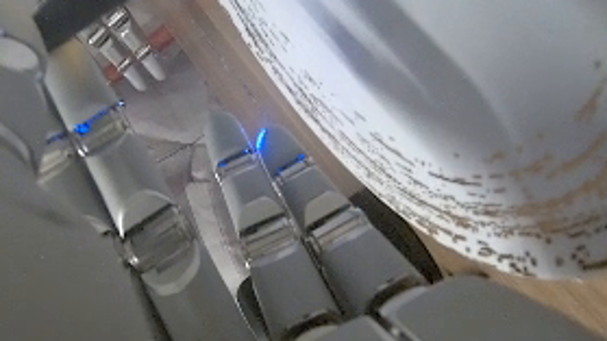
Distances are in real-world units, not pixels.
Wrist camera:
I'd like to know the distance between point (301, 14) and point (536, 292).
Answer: Roughly 12.5 cm
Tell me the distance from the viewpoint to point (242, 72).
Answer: Roughly 45.5 cm
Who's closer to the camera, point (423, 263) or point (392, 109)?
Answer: Point (392, 109)
